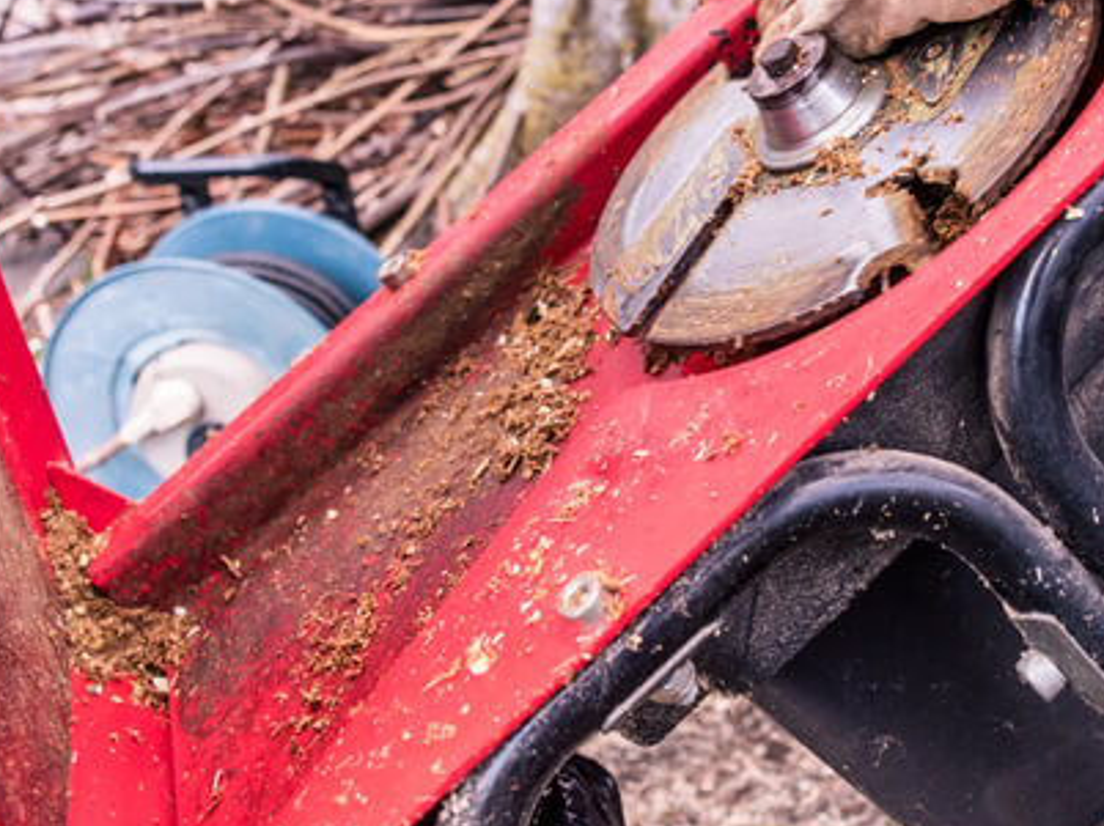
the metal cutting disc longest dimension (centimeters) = 24.8
